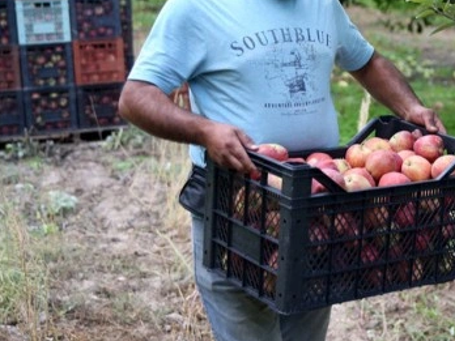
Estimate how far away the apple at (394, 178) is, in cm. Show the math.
Opposite edges: (377, 184), (410, 179)
Physical span ≈ 8.5 cm
Apparent span = √((410 − 377)² + (184 − 179)²) = 33 px
Focal length ≈ 1040 px
Depth = focal length × physical span ÷ apparent span = 1040 × 8.5 ÷ 33 = 267.9 cm
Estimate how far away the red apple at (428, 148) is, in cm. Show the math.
Opposite edges: (413, 148), (444, 148)
Physical span ≈ 8.7 cm
Apparent span = 444 − 413 = 31 px
Depth = focal length × physical span ÷ apparent span = 1040 × 8.7 ÷ 31 = 291.9 cm
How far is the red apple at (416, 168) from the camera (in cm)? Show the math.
Opposite edges: (401, 168), (431, 168)
Physical span ≈ 8.1 cm
Apparent span = 431 − 401 = 30 px
Depth = focal length × physical span ÷ apparent span = 1040 × 8.1 ÷ 30 = 280.8 cm
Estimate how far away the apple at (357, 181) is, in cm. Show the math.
Opposite edges: (343, 181), (374, 181)
Physical span ≈ 7.8 cm
Apparent span = 374 − 343 = 31 px
Depth = focal length × physical span ÷ apparent span = 1040 × 7.8 ÷ 31 = 261.7 cm
